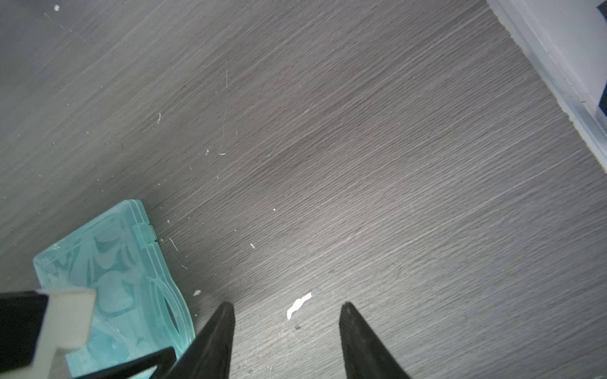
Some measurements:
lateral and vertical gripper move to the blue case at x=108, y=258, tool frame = Left 0.22m, down 0.09m
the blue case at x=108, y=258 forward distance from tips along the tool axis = 0.13m
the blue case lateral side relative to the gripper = Left
